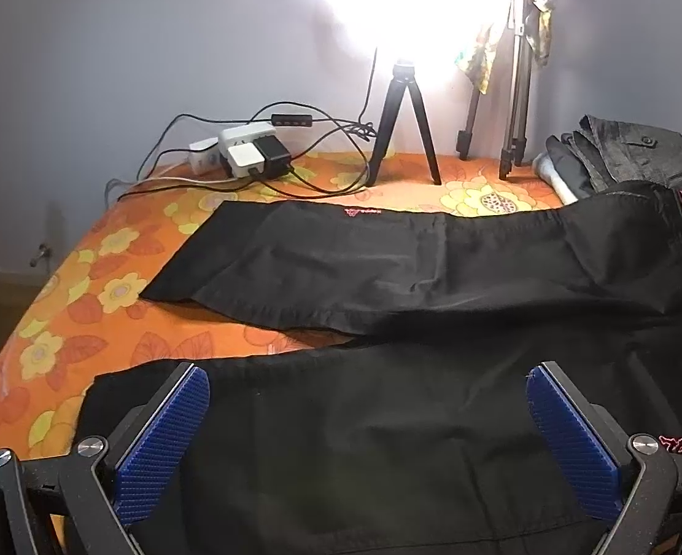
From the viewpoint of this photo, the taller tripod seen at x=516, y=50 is 45 centimeters away.
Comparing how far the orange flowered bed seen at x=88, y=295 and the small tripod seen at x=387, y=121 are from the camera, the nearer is the orange flowered bed.
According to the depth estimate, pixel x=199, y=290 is 37 centimeters from the camera.
